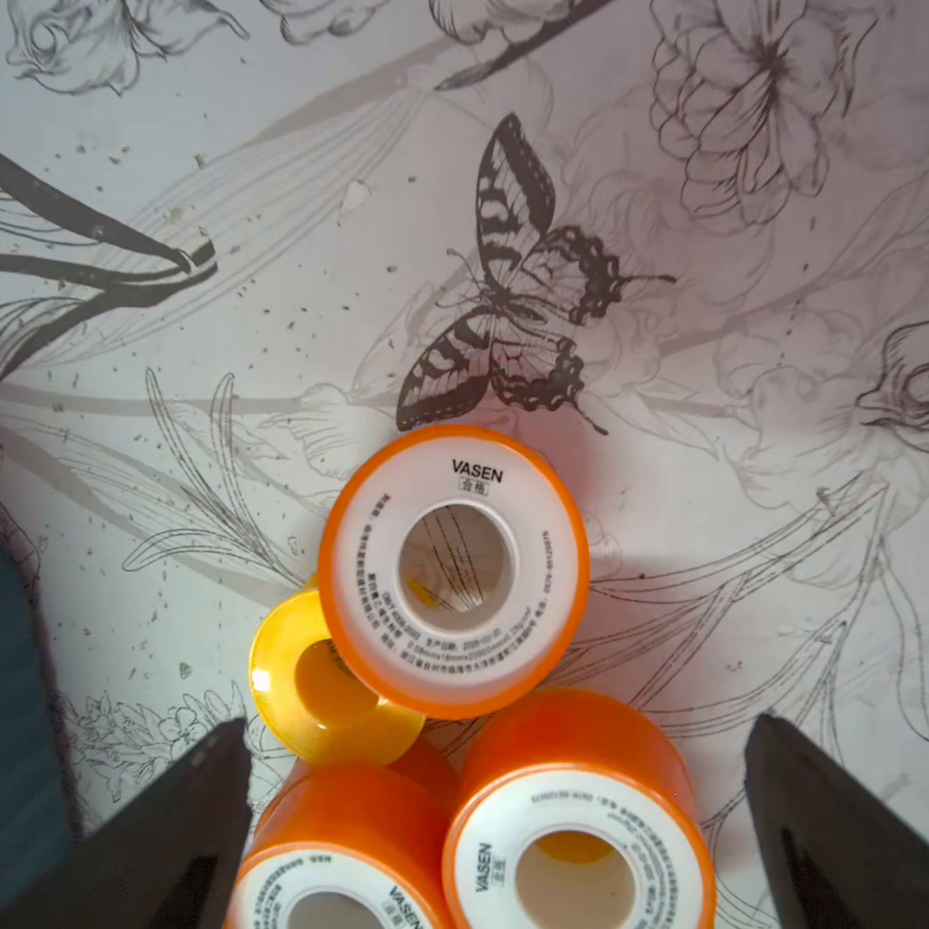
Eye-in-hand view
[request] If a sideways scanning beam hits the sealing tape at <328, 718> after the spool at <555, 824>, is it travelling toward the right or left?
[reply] Left
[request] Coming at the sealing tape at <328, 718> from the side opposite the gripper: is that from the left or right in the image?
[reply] Left
